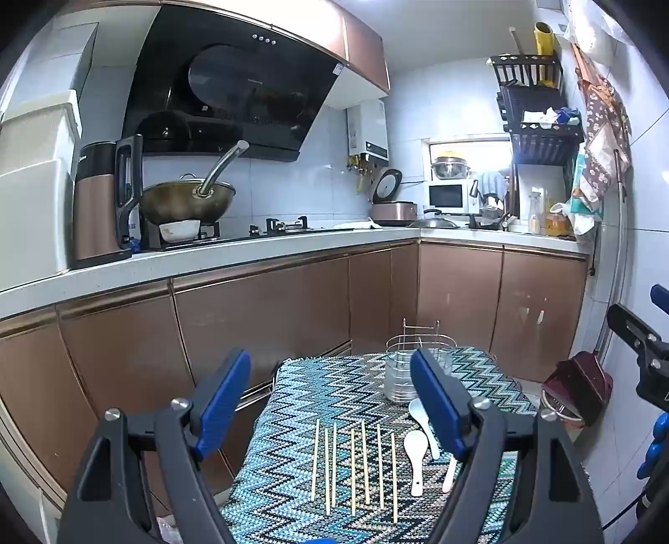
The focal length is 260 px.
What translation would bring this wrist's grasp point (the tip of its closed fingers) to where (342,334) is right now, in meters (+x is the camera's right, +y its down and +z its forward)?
(0.041, 0.151, 0.756)

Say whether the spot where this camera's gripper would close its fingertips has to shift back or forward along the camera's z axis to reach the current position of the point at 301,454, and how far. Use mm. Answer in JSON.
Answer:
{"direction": "forward", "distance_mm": 244}

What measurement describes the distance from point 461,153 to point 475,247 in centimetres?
90.2

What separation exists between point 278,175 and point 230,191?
2.031 ft

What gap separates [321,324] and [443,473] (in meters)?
0.569

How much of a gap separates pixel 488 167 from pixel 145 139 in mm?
1986

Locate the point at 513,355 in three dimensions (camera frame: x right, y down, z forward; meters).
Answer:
(0.919, 0.369, 1.018)

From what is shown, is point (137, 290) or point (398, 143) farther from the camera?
point (398, 143)

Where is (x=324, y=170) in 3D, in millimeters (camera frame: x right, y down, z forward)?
(-42, -692, 1487)

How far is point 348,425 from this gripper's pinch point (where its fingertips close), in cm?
40.0

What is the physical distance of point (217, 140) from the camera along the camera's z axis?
2.934 ft

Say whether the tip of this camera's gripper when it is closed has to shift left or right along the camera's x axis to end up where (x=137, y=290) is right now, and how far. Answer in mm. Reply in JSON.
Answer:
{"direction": "left", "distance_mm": 368}

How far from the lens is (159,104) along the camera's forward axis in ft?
1.927

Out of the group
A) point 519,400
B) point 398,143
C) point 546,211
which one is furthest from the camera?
point 398,143

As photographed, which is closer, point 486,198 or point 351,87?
point 351,87

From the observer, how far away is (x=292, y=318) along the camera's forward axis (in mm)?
701

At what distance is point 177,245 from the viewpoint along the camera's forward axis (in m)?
0.542

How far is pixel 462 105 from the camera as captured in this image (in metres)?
1.362

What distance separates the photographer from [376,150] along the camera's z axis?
1.623 metres

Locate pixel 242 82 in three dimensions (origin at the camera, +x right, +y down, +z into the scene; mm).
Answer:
(-322, -726, 686)

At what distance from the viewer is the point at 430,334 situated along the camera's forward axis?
1313 mm

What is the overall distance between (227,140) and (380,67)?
1.028 m

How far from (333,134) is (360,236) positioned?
3.371 feet

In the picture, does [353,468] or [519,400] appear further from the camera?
[519,400]

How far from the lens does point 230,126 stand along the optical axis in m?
0.866

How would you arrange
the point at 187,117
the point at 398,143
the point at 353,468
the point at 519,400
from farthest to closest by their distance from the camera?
the point at 398,143 → the point at 187,117 → the point at 519,400 → the point at 353,468

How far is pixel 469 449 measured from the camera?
0.063m
